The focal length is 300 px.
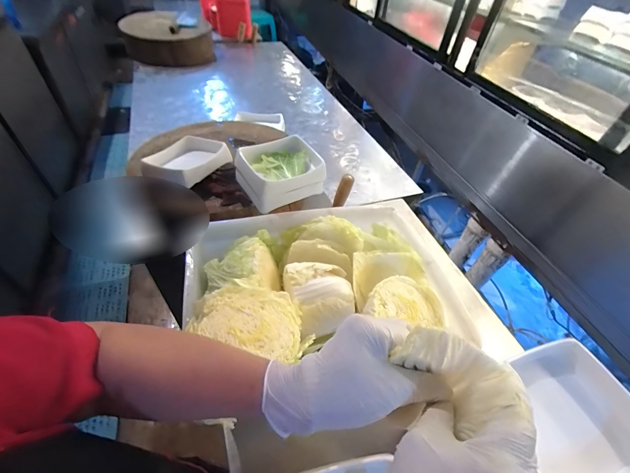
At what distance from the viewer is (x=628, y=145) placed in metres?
0.731

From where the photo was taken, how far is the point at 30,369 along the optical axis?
8.26 inches

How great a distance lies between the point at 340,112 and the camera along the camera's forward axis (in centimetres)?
123.4

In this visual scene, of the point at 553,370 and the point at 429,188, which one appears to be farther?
the point at 429,188

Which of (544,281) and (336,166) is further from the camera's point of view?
(544,281)

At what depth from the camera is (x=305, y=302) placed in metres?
0.471

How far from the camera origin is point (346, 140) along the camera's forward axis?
1.107 meters

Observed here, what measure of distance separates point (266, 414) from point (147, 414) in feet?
0.368

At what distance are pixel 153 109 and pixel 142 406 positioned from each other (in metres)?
1.069

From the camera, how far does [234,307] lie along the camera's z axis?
0.415m

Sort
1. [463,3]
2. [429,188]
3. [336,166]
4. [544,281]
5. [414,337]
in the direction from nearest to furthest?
[414,337]
[336,166]
[544,281]
[463,3]
[429,188]

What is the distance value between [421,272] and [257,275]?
11.18 inches

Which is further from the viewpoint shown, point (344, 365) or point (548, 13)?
point (548, 13)

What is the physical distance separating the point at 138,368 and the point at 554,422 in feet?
1.367

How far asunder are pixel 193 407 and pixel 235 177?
18.81 inches

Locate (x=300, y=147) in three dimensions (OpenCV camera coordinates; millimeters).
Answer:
(-31, -193, 658)

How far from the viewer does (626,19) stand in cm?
94.2

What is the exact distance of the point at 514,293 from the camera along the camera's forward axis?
1.527 m

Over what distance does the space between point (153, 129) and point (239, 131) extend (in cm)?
38.2

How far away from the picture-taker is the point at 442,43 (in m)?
1.227

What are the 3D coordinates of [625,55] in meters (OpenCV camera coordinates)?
(0.995, -0.582, 0.974)

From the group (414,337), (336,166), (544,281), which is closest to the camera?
(414,337)

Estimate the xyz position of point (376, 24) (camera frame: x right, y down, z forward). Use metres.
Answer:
(0.331, -1.136, 1.628)
